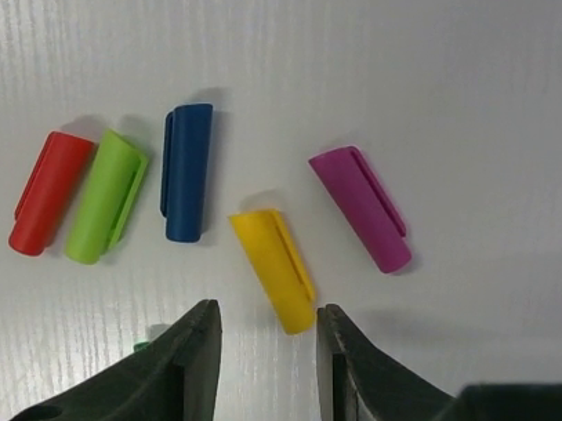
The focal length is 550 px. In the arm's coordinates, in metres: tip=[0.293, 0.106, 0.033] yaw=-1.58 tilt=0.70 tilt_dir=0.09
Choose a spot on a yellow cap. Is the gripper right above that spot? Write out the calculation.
Yellow cap: at (261, 229)
Where the gripper would land: (285, 287)
Error right in the image: about -0.007 m
Error up in the image: about 0.018 m
Image right, in the arm's axes = (cos(yaw), sin(yaw)) = (cos(-1.58), sin(-1.58)) = (-0.009, -1.000)
Image up, in the arm's axes = (-sin(yaw), cos(yaw)) = (1.000, -0.009)
Move = error right * image right + error up * image up = -0.007 * (-0.009, -1.000) + 0.018 * (1.000, -0.009) = (0.018, 0.007) m
Goal = tip + move = (0.293, 0.106) + (0.018, 0.007) = (0.311, 0.113) m
Length of the move = sqrt(0.018^2 + 0.007^2) = 0.019 m
Lined up (within 0.02 m)? 0.019 < 0.02, so yes
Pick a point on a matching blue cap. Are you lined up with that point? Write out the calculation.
Matching blue cap: at (188, 122)
Where the gripper would land: (285, 287)
Error right in the image: about -0.028 m
Error up in the image: about 0.050 m
Image right, in the arm's axes = (cos(yaw), sin(yaw)) = (cos(-1.58), sin(-1.58)) = (-0.009, -1.000)
Image up, in the arm's axes = (-sin(yaw), cos(yaw)) = (1.000, -0.009)
Move = error right * image right + error up * image up = -0.028 * (-0.009, -1.000) + 0.050 * (1.000, -0.009) = (0.050, 0.028) m
Goal = tip + move = (0.293, 0.106) + (0.050, 0.028) = (0.343, 0.134) m
Length of the move = sqrt(0.050^2 + 0.028^2) = 0.057 m
Lined up (within 0.02 m)? 0.057 >= 0.02, so no
